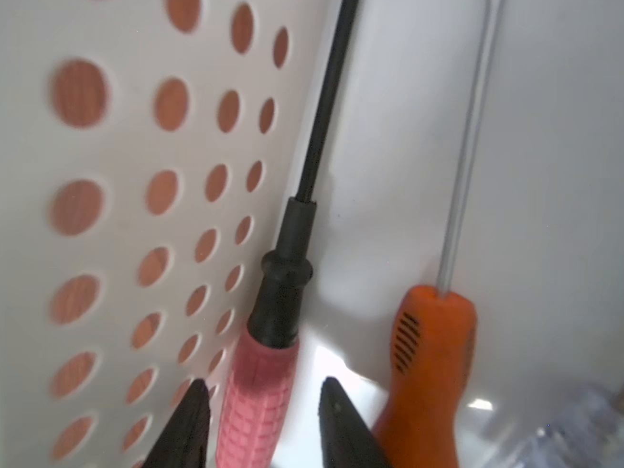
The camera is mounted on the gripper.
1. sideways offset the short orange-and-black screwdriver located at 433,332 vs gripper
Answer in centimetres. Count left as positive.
-4.0
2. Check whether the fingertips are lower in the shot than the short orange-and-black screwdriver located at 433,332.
yes
